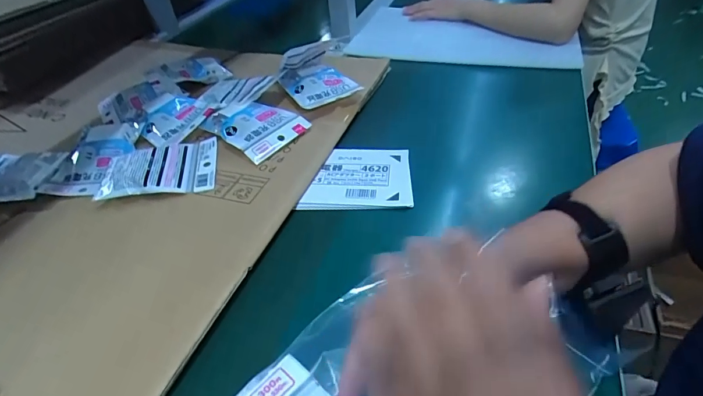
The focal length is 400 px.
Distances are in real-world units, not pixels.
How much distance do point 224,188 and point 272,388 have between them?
28.5 cm

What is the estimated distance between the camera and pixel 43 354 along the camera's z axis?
1.750 feet

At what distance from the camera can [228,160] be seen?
50.7 cm

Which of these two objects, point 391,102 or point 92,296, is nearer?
point 92,296

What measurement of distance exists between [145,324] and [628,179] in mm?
612

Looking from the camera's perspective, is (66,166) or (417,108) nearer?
(66,166)

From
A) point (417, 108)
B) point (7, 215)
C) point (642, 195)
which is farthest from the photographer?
point (417, 108)

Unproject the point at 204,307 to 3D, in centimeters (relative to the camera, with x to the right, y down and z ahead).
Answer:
(-21.5, 16.0, 58.6)

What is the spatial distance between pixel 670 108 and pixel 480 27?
1.470 metres

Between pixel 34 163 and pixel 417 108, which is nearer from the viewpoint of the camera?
pixel 34 163

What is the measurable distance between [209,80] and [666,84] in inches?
78.34

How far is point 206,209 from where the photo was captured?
1.766ft

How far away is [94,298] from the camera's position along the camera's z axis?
1.823 ft

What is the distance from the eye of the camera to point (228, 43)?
1.259 metres

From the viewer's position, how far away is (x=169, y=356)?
22.86 inches

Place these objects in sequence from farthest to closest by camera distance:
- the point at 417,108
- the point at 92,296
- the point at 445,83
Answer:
the point at 417,108 → the point at 445,83 → the point at 92,296

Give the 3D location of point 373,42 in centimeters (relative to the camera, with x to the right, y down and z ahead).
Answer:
(5.1, -35.1, 90.4)

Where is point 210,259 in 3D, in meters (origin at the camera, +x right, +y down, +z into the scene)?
(-0.200, 0.087, 0.568)

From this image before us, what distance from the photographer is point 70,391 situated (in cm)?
53.9

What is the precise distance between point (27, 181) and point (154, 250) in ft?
0.545

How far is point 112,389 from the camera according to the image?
1.821ft

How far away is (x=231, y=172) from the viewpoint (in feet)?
1.609

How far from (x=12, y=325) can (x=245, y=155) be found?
0.386m
